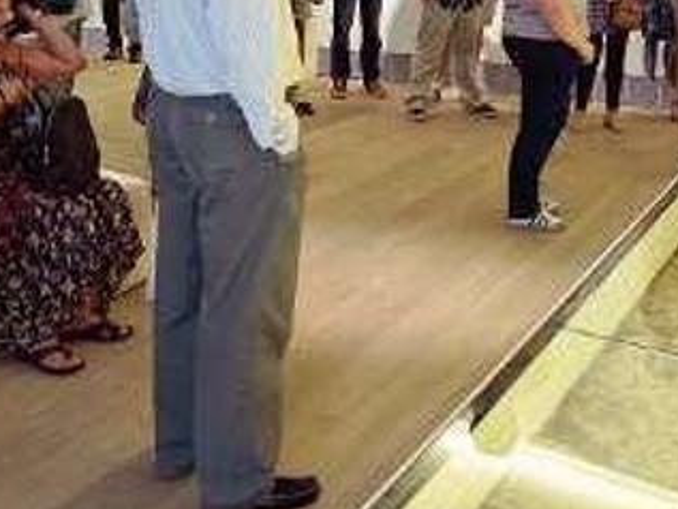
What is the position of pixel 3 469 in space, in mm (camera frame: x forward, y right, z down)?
(2886, -880, 560)

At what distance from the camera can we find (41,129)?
3.31m

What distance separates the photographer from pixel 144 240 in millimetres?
4064

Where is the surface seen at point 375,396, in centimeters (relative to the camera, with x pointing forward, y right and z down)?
(335, 11, 42)

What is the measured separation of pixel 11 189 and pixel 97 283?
428mm

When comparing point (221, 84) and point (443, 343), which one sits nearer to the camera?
point (221, 84)

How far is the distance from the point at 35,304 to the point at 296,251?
4.13 feet

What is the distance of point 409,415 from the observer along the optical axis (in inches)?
127

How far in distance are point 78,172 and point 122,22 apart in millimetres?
6885

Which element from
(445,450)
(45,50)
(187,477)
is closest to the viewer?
(445,450)

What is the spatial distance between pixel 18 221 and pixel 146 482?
99 cm

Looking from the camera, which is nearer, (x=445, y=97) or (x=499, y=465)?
(x=499, y=465)

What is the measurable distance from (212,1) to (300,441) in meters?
1.35

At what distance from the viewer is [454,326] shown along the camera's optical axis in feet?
12.8

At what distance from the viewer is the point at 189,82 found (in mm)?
2318

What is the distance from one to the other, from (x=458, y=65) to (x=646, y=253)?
16.5 ft

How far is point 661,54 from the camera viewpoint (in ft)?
24.8

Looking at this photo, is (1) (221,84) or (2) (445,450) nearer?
(2) (445,450)

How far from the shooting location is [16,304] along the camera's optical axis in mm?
3427

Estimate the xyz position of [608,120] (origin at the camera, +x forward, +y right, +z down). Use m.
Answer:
(7.12, 1.73, -0.86)

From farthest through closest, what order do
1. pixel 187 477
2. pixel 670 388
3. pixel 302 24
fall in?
pixel 302 24 > pixel 187 477 > pixel 670 388

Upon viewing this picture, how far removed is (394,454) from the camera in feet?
9.93

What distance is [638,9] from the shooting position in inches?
278
